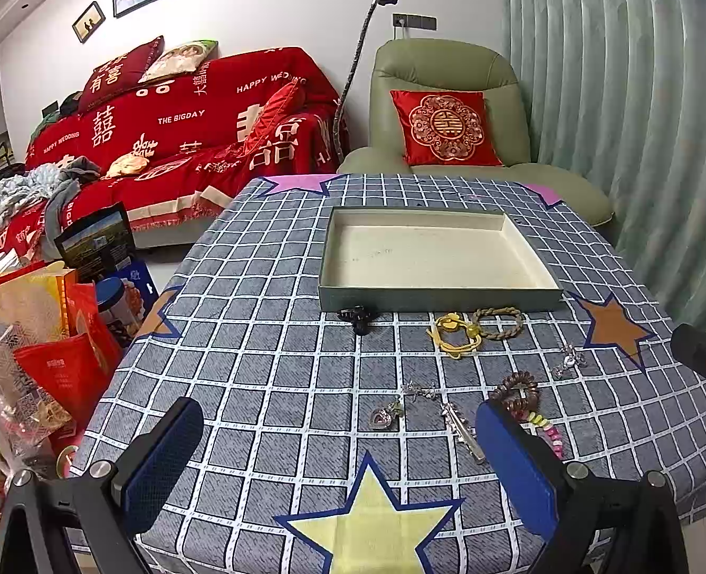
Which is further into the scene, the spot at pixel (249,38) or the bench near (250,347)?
spot at pixel (249,38)
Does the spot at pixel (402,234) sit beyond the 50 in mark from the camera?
nope
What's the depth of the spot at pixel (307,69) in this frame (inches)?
57.9
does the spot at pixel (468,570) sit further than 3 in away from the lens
yep
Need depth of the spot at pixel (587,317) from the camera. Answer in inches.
13.4
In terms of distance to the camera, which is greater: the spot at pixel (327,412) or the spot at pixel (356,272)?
spot at pixel (356,272)
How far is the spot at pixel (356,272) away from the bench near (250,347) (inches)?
6.5
